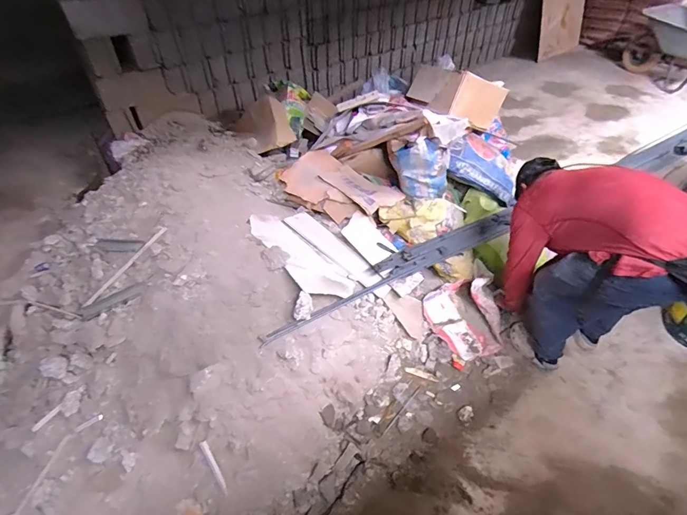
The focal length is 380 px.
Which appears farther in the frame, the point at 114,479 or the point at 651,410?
the point at 651,410

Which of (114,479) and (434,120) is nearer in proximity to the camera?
(114,479)

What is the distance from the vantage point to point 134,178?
1717mm

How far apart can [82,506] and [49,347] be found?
0.584 m

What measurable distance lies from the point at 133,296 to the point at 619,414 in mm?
1908

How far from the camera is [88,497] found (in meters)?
1.242

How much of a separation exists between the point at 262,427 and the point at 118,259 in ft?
2.810

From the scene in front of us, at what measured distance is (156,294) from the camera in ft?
4.255

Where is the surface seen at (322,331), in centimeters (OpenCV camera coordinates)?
(-8.3, 28.6, 149.2)

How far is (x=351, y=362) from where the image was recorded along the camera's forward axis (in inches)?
60.80

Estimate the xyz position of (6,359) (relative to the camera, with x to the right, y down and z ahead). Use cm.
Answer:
(-132.3, 39.8, 150.6)

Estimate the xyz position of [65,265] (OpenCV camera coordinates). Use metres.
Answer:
(-1.197, 0.033, 1.652)

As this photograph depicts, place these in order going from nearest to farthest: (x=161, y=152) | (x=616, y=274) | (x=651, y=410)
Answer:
(x=616, y=274) → (x=651, y=410) → (x=161, y=152)

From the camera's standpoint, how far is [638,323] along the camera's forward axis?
1803mm

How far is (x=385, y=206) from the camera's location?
1.835 metres

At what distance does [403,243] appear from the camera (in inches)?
72.55

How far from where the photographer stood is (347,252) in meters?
1.839

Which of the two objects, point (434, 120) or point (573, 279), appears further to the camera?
point (434, 120)

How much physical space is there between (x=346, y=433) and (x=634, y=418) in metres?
1.143

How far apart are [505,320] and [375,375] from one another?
0.756 metres

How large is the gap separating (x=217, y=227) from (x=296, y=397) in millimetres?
714

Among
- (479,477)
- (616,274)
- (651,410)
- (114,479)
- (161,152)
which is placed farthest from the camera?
(161,152)

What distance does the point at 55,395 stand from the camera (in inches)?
51.84
